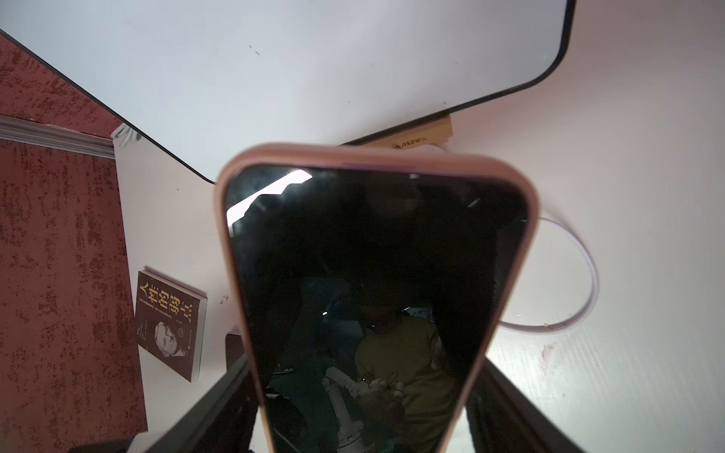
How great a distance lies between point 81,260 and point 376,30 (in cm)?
77.5

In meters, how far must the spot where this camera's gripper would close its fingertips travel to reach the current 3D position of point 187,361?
0.53

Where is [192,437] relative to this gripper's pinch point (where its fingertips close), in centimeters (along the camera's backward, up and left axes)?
(3.5, 0.4, 4.0)

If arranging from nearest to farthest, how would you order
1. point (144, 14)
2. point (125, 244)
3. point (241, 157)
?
1. point (241, 157)
2. point (144, 14)
3. point (125, 244)

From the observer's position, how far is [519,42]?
0.19m

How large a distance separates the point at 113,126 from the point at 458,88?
0.78m

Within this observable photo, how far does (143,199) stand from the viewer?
1.854 ft

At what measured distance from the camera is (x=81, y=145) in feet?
1.99

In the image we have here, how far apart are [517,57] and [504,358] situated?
0.26 meters

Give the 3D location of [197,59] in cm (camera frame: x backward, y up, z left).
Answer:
(-21.7, 13.1, 13.8)

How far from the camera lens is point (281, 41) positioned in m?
0.20

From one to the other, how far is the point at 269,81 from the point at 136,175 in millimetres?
550

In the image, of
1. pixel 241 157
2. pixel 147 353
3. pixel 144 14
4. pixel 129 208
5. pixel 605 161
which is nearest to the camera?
pixel 241 157

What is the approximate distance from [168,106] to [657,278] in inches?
18.82

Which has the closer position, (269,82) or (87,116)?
(269,82)

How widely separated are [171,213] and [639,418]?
2.359 ft

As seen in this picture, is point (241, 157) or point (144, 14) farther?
point (144, 14)

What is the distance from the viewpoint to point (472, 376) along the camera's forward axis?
77mm

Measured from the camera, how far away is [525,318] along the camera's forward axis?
0.26 meters

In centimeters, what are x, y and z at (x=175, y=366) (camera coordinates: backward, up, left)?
(-49.2, -25.8, 35.4)

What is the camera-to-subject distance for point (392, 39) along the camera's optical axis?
0.19 meters

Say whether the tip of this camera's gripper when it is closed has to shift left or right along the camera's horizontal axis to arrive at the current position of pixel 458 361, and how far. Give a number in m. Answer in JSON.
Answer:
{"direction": "right", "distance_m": 0.029}

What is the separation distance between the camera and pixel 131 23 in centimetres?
19.7

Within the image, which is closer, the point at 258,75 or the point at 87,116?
the point at 258,75

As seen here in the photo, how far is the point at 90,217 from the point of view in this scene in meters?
0.61

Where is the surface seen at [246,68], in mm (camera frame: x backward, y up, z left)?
(-220, 126, 97)

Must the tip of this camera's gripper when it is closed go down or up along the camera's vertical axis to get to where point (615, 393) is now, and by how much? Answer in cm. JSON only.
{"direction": "down", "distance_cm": 9.2}
